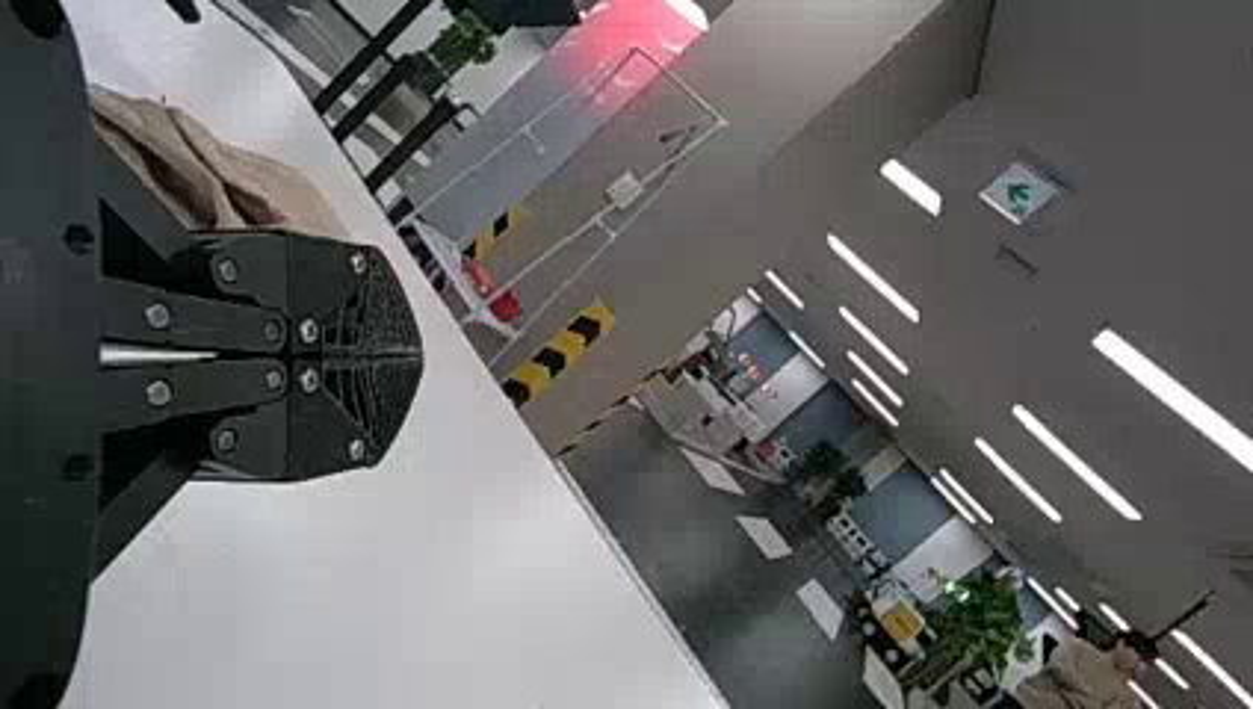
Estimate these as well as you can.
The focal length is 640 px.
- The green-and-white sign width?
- 0.23 metres
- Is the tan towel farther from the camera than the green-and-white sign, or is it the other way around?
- the green-and-white sign
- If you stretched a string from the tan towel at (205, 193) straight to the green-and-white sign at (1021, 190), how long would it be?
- 3.30 metres
